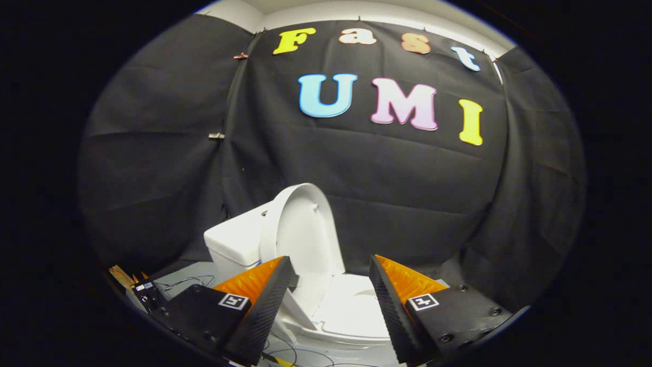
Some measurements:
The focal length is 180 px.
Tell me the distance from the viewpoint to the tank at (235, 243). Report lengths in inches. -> 9.8
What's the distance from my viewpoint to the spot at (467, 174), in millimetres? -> 706
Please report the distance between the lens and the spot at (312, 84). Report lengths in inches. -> 32.2
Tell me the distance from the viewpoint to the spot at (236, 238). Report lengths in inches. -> 10.4
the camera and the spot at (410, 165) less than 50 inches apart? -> yes
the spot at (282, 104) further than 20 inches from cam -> yes
